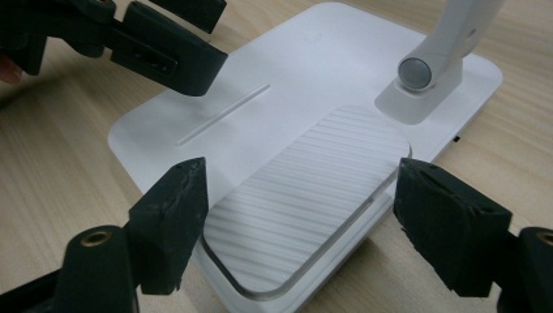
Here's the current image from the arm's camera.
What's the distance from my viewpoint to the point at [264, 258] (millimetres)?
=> approximately 90 millimetres
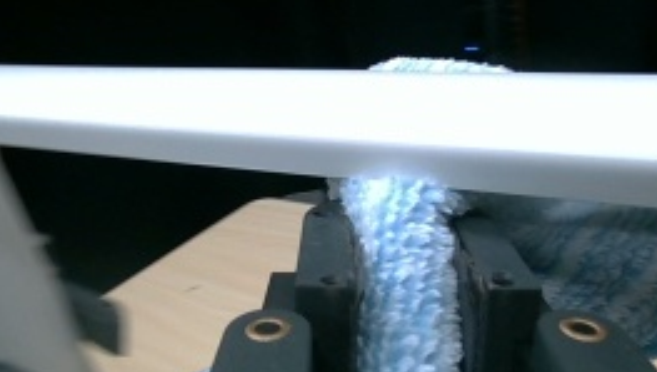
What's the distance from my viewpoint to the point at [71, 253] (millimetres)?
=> approximately 1355 millimetres
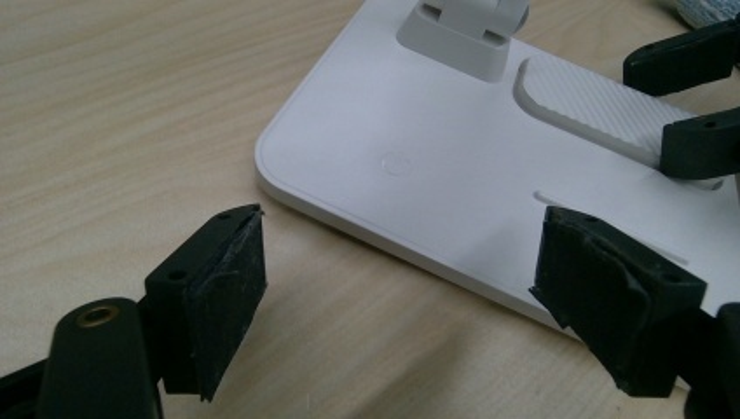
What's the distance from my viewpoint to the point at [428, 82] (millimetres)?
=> approximately 143 millimetres
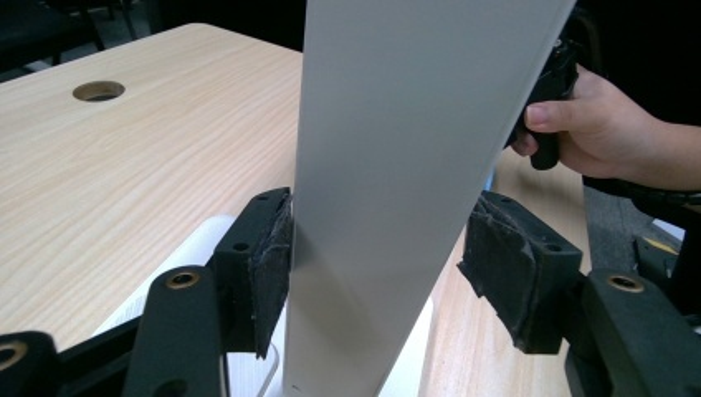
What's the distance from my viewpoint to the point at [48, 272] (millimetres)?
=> approximately 227 millimetres
